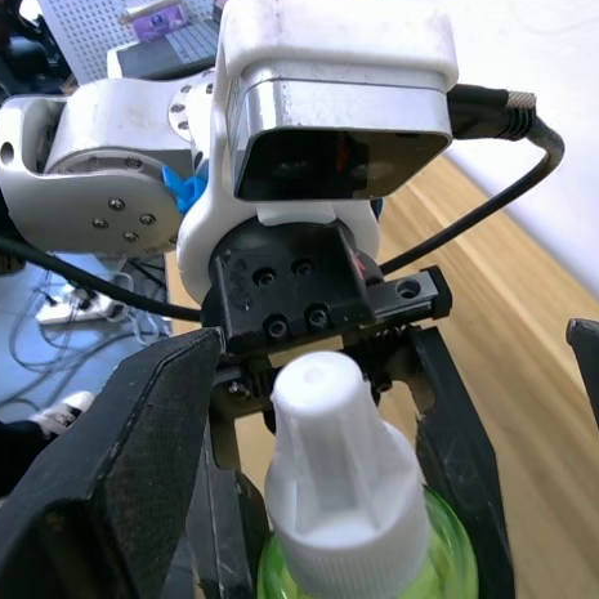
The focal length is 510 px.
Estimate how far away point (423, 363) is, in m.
0.140
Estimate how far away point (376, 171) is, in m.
0.112
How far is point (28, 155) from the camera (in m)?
0.185
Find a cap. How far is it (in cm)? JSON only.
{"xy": [330, 456], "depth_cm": 8.8}
